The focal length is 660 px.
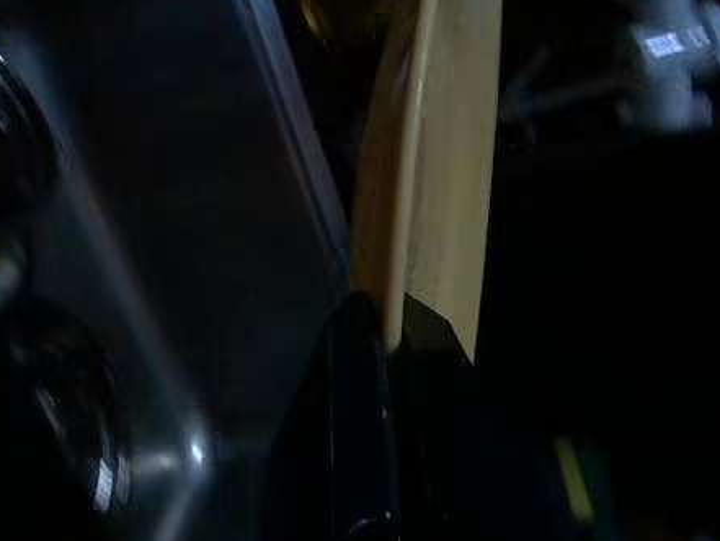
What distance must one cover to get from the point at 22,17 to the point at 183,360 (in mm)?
300

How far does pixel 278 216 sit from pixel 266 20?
0.148 meters

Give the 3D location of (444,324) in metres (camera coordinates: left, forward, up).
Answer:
(-0.012, 0.093, -0.007)

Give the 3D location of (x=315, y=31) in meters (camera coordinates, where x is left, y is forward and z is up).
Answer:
(0.035, 0.508, 0.189)

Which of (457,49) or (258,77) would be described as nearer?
(457,49)

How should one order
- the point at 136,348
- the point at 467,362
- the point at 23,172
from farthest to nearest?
the point at 136,348, the point at 23,172, the point at 467,362

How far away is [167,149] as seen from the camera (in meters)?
0.499

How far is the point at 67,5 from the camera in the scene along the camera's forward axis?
44.9 cm

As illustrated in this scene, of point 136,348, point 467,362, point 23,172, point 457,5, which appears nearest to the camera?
point 467,362

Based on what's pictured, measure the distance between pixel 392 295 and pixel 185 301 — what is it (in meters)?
0.482

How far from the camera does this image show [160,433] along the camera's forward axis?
0.556 metres

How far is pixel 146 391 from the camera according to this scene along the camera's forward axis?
55.4 centimetres

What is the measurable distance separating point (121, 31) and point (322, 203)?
196 mm

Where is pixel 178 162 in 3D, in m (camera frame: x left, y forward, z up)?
(0.141, 0.502, 0.084)

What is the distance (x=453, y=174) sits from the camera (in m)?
0.214

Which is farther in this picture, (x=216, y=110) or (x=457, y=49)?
(x=216, y=110)

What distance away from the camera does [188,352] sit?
56.7cm

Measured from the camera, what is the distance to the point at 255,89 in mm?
477

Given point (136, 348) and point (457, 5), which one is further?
point (136, 348)

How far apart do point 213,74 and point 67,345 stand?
221mm

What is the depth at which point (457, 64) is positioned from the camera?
200 mm

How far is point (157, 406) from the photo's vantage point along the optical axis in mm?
560

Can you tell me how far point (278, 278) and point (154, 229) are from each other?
10.9 cm
